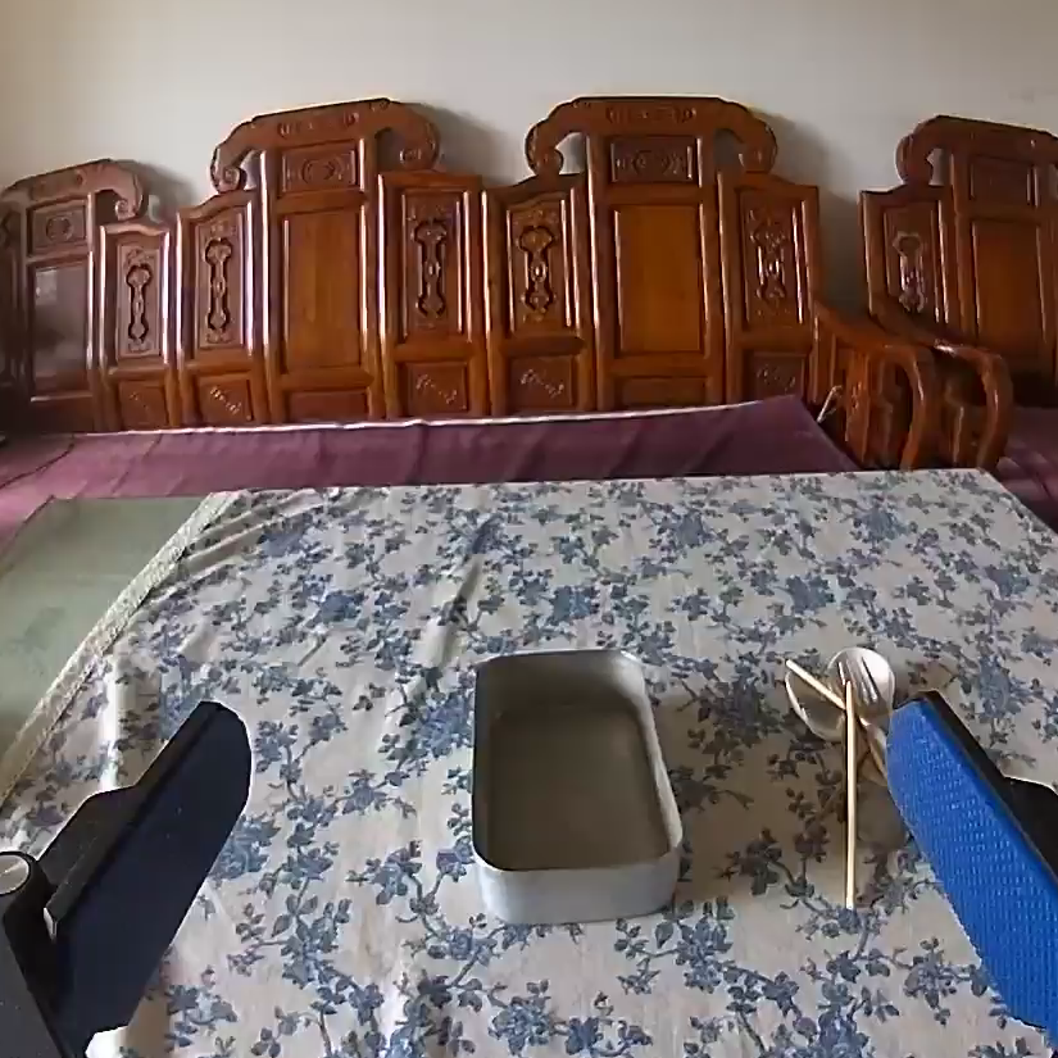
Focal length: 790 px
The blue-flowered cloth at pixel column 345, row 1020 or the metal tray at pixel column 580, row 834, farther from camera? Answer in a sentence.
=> Between the blue-flowered cloth at pixel column 345, row 1020 and the metal tray at pixel column 580, row 834, the more distant from the lens is the metal tray.
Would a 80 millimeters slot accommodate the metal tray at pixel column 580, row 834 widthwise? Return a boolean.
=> False
